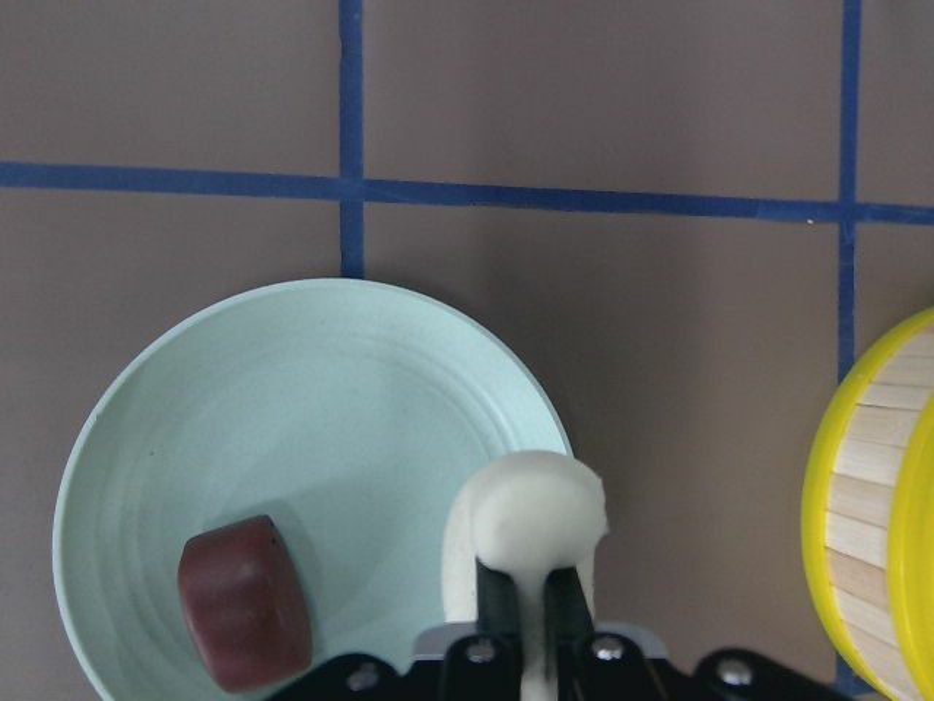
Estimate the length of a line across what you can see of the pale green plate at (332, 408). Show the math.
Actual size ≈ 19.4 cm
Opposite edges: (54, 524), (565, 440)
Apparent size = √((565 - 54)² + (524 - 440)²) = 518 px
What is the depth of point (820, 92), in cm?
33.3
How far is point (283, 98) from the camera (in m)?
0.281
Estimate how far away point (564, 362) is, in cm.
30.6
